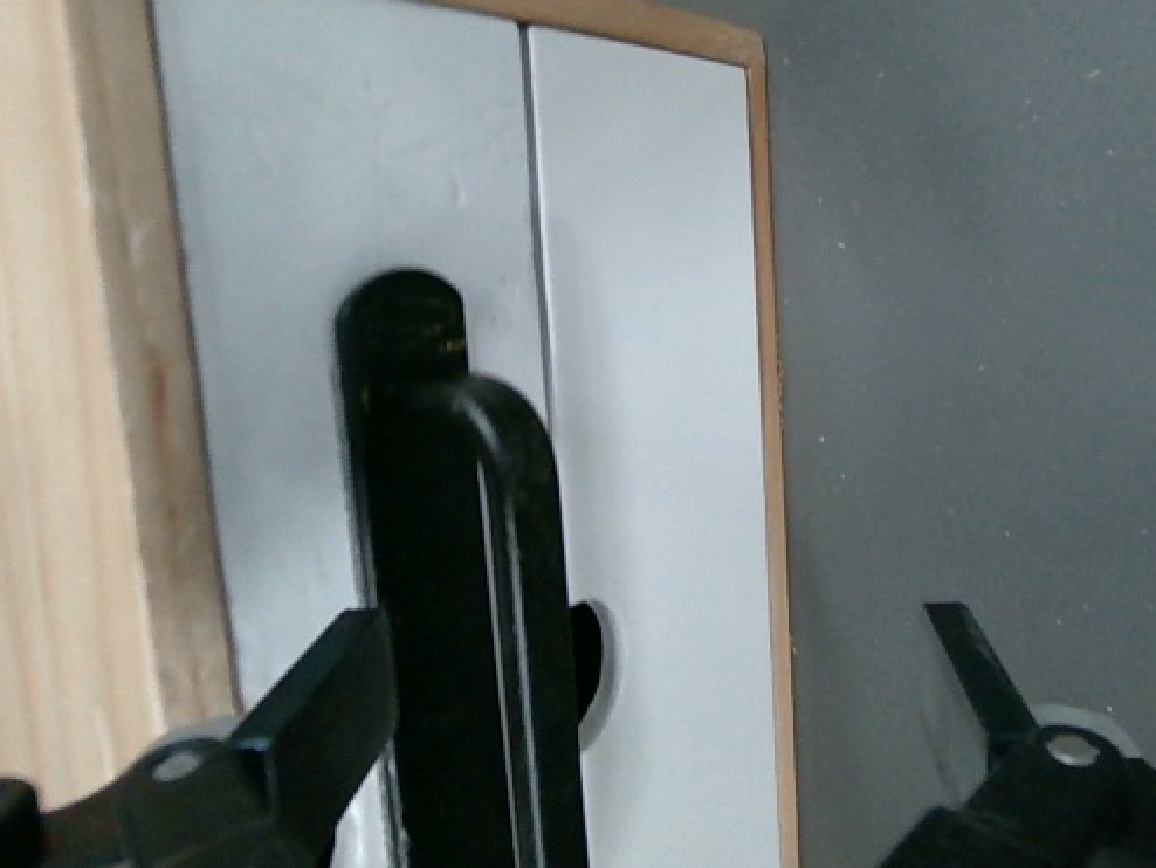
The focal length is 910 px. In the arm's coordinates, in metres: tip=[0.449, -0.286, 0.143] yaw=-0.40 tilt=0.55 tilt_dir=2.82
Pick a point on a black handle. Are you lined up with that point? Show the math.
Black handle: at (464, 548)
Spot straight below the gripper: (931, 462)
Error right in the picture ≈ -0.031 m
Error up in the picture ≈ 0.022 m (measured in the arm's xy plane; from this camera angle, the point appears below the landing spot)
Picture right, in the arm's axes = (cos(yaw), sin(yaw)) = (cos(-0.40), sin(-0.40)) = (0.921, -0.389)
Picture up, in the arm's axes = (-sin(yaw), cos(yaw)) = (0.389, 0.921)
Move = error right × picture right + error up × picture up = -0.031 × (0.921, -0.389) + 0.022 × (0.389, 0.921) = (-0.020, 0.032) m
New position = tip + move = (0.449, -0.286) + (-0.020, 0.032) = (0.429, -0.254) m
Distance to move = √((-0.020)² + 0.032²) = 0.038 m
Lined up (within 0.02 m)? 0.038 ≥ 0.02, so no
